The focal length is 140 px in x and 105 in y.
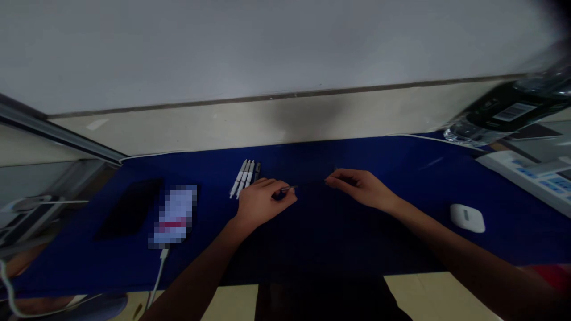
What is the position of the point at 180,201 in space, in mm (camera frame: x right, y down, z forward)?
(-279, 141, 351)

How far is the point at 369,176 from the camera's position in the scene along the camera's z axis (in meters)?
0.253

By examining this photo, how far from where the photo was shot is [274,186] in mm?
259

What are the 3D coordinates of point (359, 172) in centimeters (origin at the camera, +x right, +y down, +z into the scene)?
(12.4, 3.4, 25.7)

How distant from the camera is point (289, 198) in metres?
0.253

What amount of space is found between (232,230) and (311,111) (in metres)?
0.360

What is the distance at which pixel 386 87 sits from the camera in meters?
0.302

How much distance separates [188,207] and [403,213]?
46.9 cm

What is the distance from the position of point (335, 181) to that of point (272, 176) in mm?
165

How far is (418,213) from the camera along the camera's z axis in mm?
224

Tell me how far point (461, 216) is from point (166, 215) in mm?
637

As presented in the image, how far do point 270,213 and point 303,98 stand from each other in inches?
12.48

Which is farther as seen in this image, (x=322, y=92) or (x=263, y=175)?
(x=263, y=175)

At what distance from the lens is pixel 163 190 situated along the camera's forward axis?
0.340m

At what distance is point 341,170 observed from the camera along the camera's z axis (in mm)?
273

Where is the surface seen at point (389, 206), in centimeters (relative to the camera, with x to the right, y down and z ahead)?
(16.1, 10.4, 23.1)

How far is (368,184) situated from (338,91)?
261 mm

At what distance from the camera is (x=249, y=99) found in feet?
1.025

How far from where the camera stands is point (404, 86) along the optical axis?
305 mm
